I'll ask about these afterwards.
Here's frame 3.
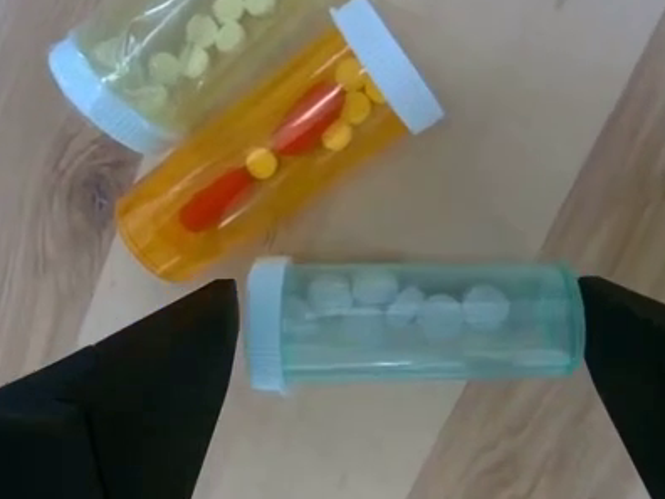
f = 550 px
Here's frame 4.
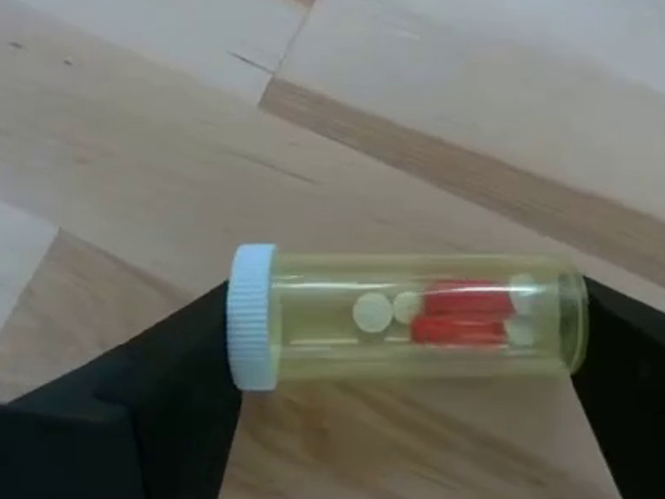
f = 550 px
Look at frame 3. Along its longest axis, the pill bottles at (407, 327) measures 6 centimeters.
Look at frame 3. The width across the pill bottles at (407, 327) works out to 2 centimeters.
